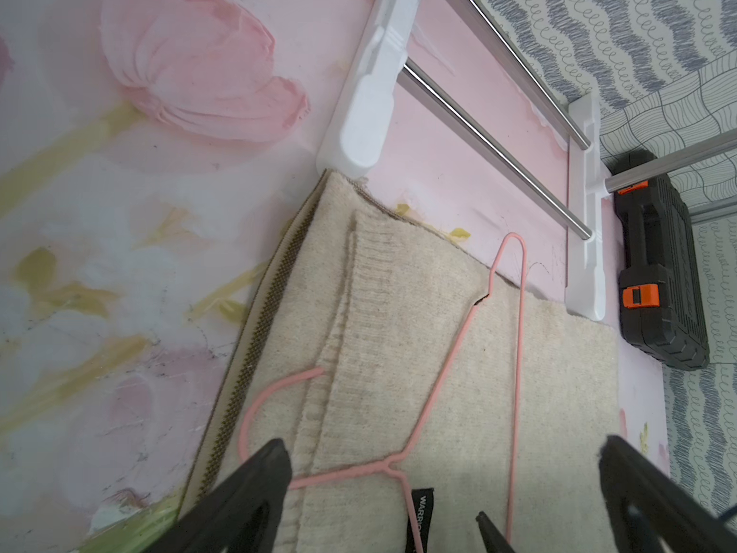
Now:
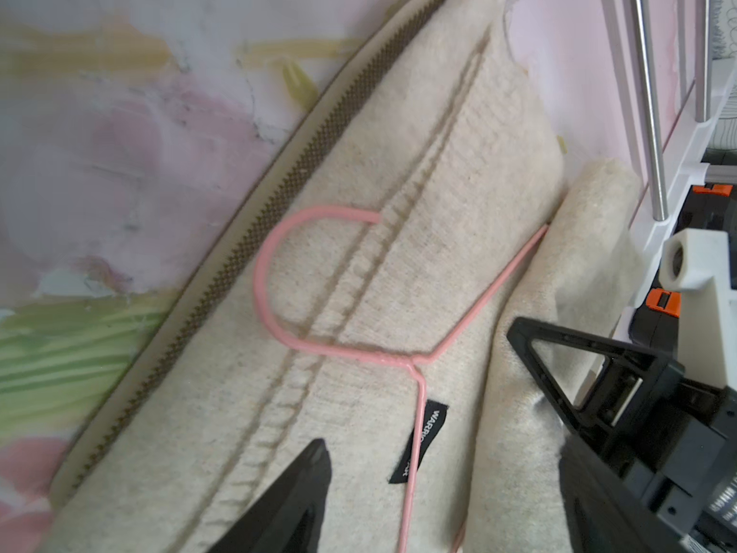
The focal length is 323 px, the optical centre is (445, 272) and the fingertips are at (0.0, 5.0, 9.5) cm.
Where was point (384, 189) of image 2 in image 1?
[312, 350]
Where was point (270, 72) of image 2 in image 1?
[211, 313]
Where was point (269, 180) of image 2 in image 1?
[229, 381]
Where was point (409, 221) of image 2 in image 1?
[340, 363]
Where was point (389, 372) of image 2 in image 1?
[366, 481]
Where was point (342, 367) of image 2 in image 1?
[322, 494]
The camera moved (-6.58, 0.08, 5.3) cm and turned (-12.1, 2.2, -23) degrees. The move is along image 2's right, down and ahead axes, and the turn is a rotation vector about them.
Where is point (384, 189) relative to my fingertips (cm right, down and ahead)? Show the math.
In image 1: (312, 350)
Lens distortion: small
Without the rotation = (312, 350) rotated by (12.1, -2.2, 23) degrees = (292, 222)
Parallax in x = 292 - 384 = -92 px
Pixels from centre = 292 - 445 = -153 px
Depth = (focal length * move right - pixels from centre * move ahead) / parallax = (323 * (-6.58) - (-153) * 5.3) / (-92) = (-2125.34 - (-810.9)) / (-92) = -1314.44 / (-92) = 14.3 cm
Right of the camera ~ -2.7 cm
Down from the camera ~ -3.4 cm
From the fingertips = (right, down, depth) - fingertips = (-2.7, -3.4, 14.3) - (0.0, 5.0, 9.5) = (-2.7, -8.4, 4.8) cm
If I closed now, would that point be between the fingertips? no
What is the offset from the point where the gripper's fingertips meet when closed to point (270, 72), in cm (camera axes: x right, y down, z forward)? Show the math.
In image 1: (211, 313)
Lens distortion: small, but non-square pixels can throw off triangulation
Depth ~ 12.6 cm
Right of the camera ~ -6.9 cm
Down from the camera ~ -7.3 cm
From the fingertips = (right, down, depth) - fingertips = (-6.9, -7.3, 12.6) - (0.0, 5.0, 9.5) = (-6.9, -12.3, 3.1) cm
If I closed now, would that point be between the fingertips? no
